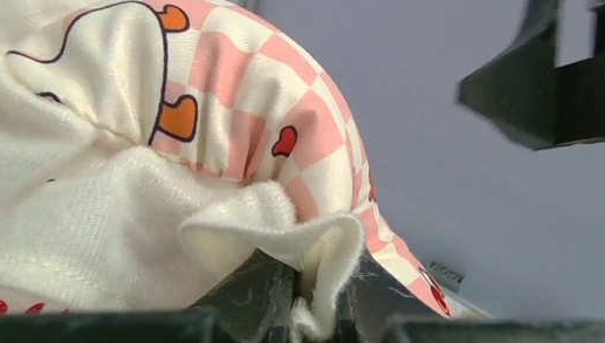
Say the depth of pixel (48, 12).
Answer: 138 millimeters
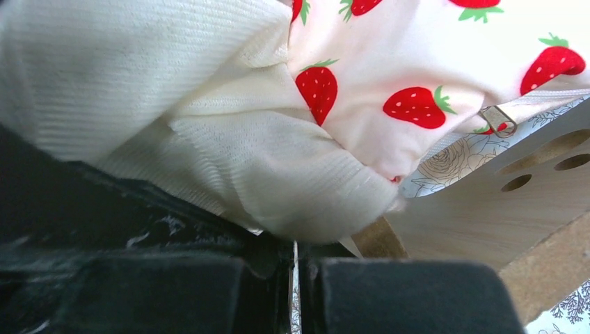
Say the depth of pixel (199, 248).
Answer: 71 millimeters
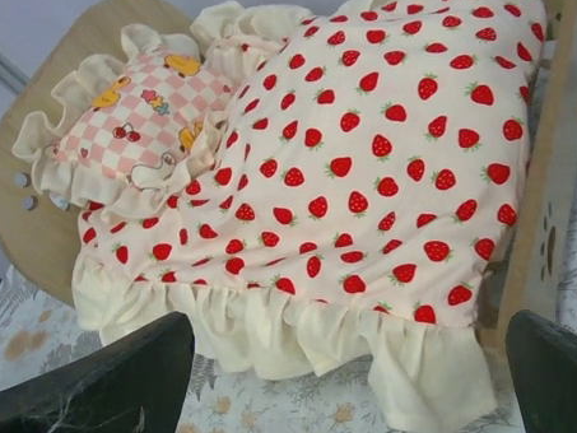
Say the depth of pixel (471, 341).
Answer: 332 millimeters
